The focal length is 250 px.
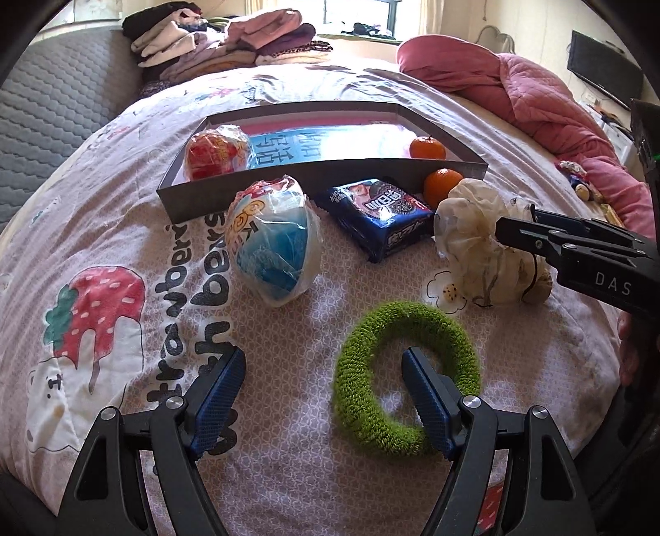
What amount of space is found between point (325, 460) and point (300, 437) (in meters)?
0.01

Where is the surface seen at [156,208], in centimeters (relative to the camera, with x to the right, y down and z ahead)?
(-16.0, -7.1, 19.5)

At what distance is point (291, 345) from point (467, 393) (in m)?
0.09

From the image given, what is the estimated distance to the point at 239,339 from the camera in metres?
0.12

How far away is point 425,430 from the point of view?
0.08 m

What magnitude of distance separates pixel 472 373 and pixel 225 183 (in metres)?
0.19

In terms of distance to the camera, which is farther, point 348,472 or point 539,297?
point 539,297

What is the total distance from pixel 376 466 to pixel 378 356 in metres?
0.05

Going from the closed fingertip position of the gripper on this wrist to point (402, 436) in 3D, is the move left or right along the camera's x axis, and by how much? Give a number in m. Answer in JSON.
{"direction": "right", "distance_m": 0.029}

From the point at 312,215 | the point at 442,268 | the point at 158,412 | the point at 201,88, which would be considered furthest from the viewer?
the point at 201,88

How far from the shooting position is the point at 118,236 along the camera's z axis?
175mm

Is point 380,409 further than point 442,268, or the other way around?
point 442,268

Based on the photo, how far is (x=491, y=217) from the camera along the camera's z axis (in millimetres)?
132

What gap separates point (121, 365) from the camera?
0.351ft

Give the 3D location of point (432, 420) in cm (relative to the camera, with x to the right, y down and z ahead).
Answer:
(3.8, 4.9, 7.6)

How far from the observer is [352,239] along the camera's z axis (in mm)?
161

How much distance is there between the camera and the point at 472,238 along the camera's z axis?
0.13 m

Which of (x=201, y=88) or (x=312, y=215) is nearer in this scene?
(x=312, y=215)

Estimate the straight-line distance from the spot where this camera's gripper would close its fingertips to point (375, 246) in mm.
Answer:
63

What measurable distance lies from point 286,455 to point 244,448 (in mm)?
19

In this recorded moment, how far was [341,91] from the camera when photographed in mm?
447

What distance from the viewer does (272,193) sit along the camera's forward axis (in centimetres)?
11.2

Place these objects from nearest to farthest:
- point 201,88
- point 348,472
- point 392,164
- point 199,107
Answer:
point 348,472
point 392,164
point 199,107
point 201,88

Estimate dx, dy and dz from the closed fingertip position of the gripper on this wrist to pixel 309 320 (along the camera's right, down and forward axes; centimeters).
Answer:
(-0.8, -1.5, 0.2)

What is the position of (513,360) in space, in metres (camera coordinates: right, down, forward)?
(0.114, 0.048, 0.120)

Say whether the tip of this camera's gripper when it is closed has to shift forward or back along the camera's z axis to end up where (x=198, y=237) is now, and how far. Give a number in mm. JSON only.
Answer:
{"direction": "forward", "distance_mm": 33}

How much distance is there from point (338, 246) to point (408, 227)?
4.5 cm
